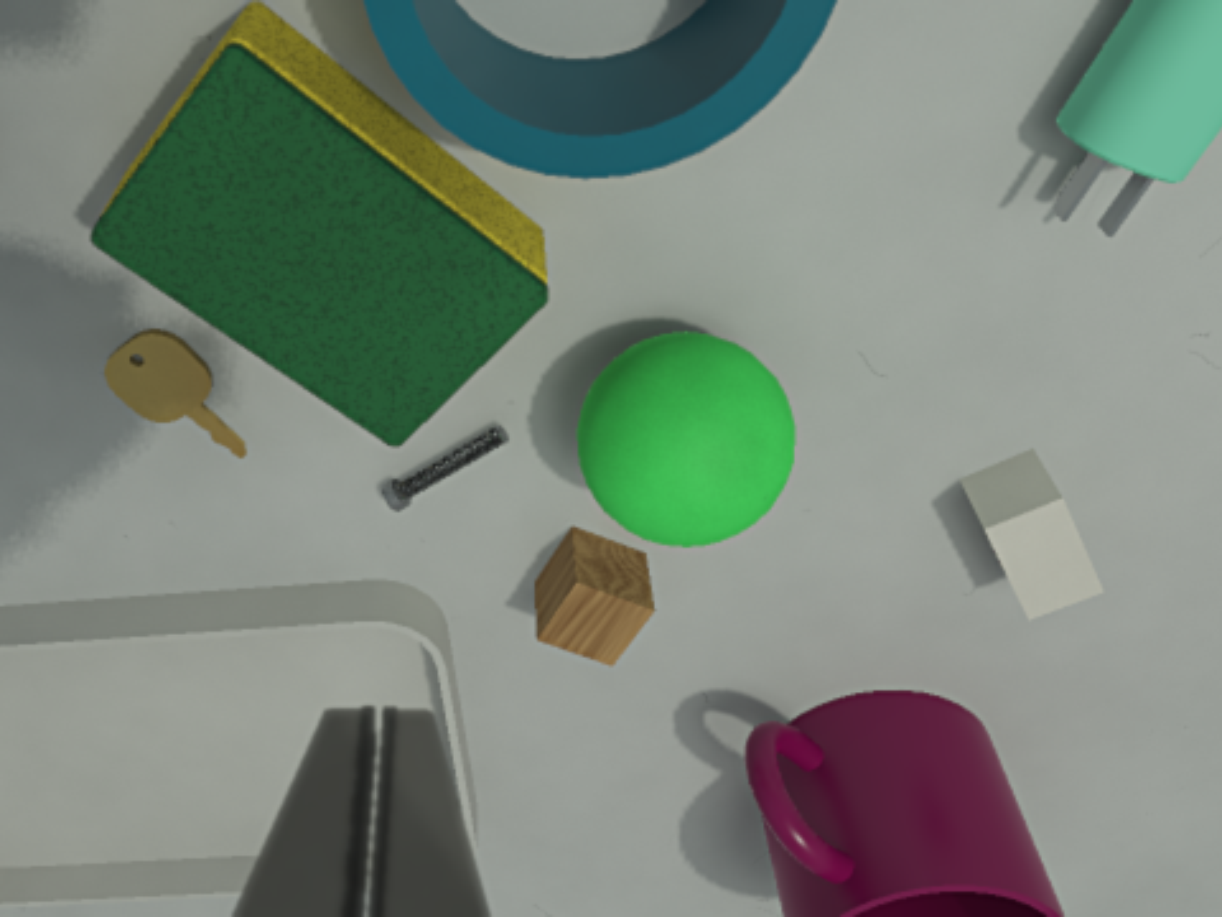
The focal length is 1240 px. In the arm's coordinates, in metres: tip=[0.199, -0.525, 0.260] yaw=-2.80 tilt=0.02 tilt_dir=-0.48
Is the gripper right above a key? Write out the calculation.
Key: at (166, 383)
Where the gripper would land: (437, 98)
Offset right in the image ≈ -0.078 m
Offset up in the image ≈ -0.101 m
Image right, in the arm's axes = (cos(yaw), sin(yaw)) = (cos(-2.80), sin(-2.80)) = (-0.942, -0.335)
Image up, in the arm's axes = (-sin(yaw), cos(yaw)) = (0.335, -0.942)
Move = offset right × image right + offset up × image up = -0.078 × (-0.942, -0.335) + (-0.101) × (0.335, -0.942) = (0.040, 0.121) m
Target = tip + move = (0.199, -0.525) + (0.040, 0.121) = (0.239, -0.404) m
Length of the move = √(0.040² + 0.121²) = 0.127 m
Lined up (within 0.02 m)? 0.127 ≥ 0.02, so no
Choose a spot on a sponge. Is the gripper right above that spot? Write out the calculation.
Sponge: at (324, 233)
Where the gripper would land: (437, 98)
Offset right in the image ≈ -0.027 m
Offset up in the image ≈ -0.036 m
Image right, in the arm's axes = (cos(yaw), sin(yaw)) = (cos(-2.80), sin(-2.80)) = (-0.942, -0.335)
Image up, in the arm's axes = (-sin(yaw), cos(yaw)) = (0.335, -0.942)
Move = offset right × image right + offset up × image up = -0.027 × (-0.942, -0.335) + (-0.036) × (0.335, -0.942) = (0.013, 0.043) m
Target = tip + move = (0.199, -0.525) + (0.013, 0.043) = (0.212, -0.482) m
Length of the move = √(0.013² + 0.043²) = 0.045 m
Lined up (within 0.02 m)? 0.045 ≥ 0.02, so no
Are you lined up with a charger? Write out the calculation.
Charger: at (1159, 95)
Where the gripper would land: (437, 98)
Offset right in the image ≈ 0.158 m
Offset up in the image ≈ -0.004 m
Image right, in the arm's axes = (cos(yaw), sin(yaw)) = (cos(-2.80), sin(-2.80)) = (-0.942, -0.335)
Image up, in the arm's axes = (-sin(yaw), cos(yaw)) = (0.335, -0.942)
Move = offset right × image right + offset up × image up = 0.158 × (-0.942, -0.335) + (-0.004) × (0.335, -0.942) = (-0.150, -0.049) m
Target = tip + move = (0.199, -0.525) + (-0.150, -0.049) = (0.049, -0.574) m
Length of the move = √((-0.150)² + (-0.049)²) = 0.158 m
Lined up (within 0.02 m)? 0.158 ≥ 0.02, so no
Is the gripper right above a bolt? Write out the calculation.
Bolt: at (441, 469)
Where the gripper would land: (437, 98)
Offset right in the image ≈ 0.001 m
Offset up in the image ≈ -0.127 m
Image right, in the arm's axes = (cos(yaw), sin(yaw)) = (cos(-2.80), sin(-2.80)) = (-0.942, -0.335)
Image up, in the arm's axes = (-sin(yaw), cos(yaw)) = (0.335, -0.942)
Move = offset right × image right + offset up × image up = 0.001 × (-0.942, -0.335) + (-0.127) × (0.335, -0.942) = (-0.043, 0.119) m
Target = tip + move = (0.199, -0.525) + (-0.043, 0.119) = (0.156, -0.406) m
Length of the move = √((-0.043)² + 0.119²) = 0.127 m
Lined up (within 0.02 m)? 0.127 ≥ 0.02, so no
